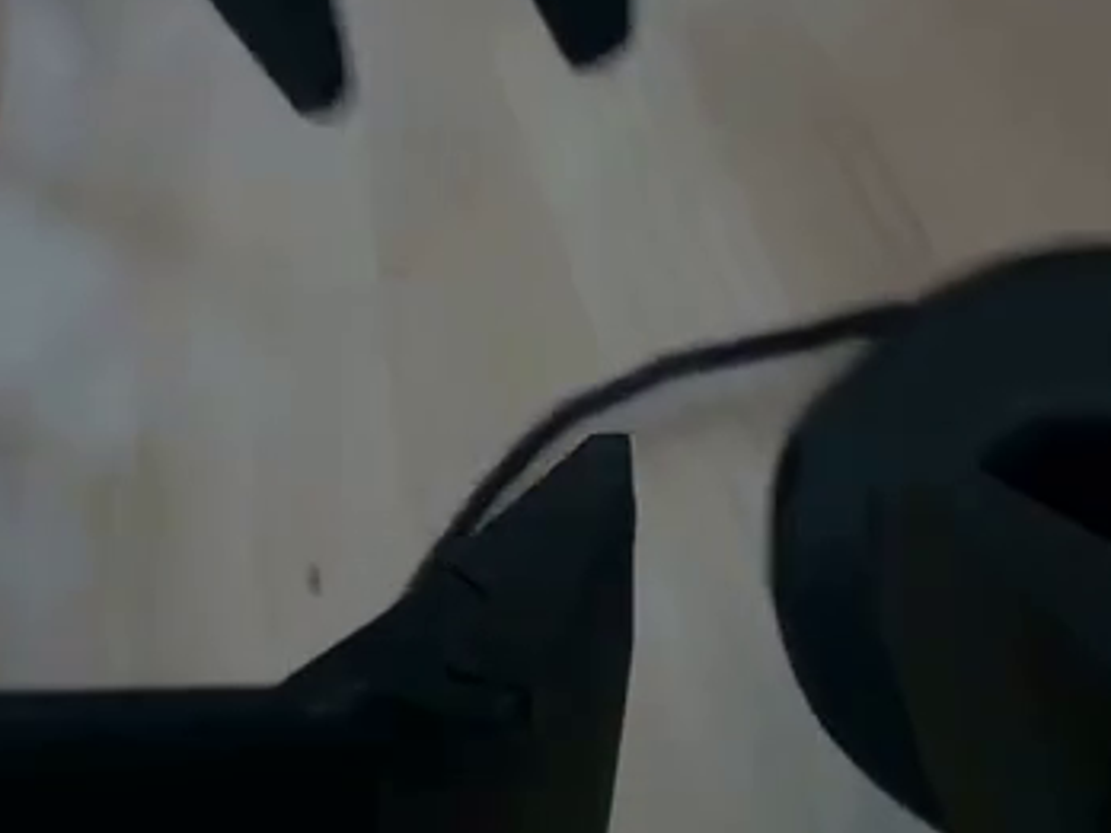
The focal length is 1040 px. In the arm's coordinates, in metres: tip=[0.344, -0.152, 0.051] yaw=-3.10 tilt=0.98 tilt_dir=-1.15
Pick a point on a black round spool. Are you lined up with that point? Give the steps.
Black round spool: pixel (1000, 378)
Going straight down, the gripper lands at: (908, 588)
Offset right in the image: about 0.024 m
Offset up in the image: about 0.013 m
Image right, in the arm's axes = (cos(yaw), sin(yaw)) = (cos(-3.10), sin(-3.10)) = (-0.999, -0.042)
Image up, in the arm's axes = (-sin(yaw), cos(yaw)) = (0.042, -0.999)
Move = offset right * image right + offset up * image up = 0.024 * (-0.999, -0.042) + 0.013 * (0.042, -0.999) = (-0.023, -0.014) m
Goal = tip + move = (0.344, -0.152) + (-0.023, -0.014) = (0.321, -0.166) m
Length of the move = sqrt((-0.023)^2 + (-0.014)^2) = 0.027 m
Lined up (within 0.02 m)? 0.027 >= 0.02, so no
